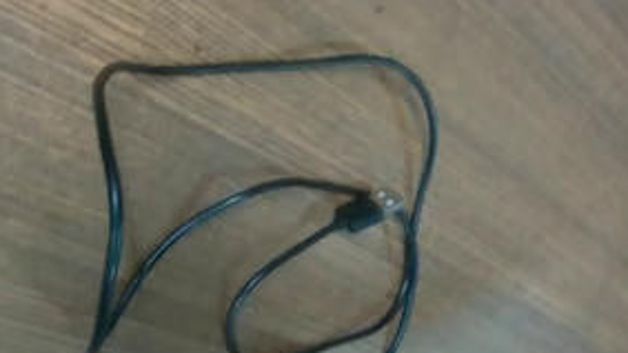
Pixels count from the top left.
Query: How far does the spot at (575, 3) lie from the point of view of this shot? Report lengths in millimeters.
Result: 394
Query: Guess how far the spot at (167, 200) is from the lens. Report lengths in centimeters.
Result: 26.9
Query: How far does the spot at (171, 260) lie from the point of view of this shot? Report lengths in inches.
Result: 10.8
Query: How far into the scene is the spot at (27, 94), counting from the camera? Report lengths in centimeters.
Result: 23.3
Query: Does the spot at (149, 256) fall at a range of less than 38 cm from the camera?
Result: yes
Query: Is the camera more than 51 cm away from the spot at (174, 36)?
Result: no
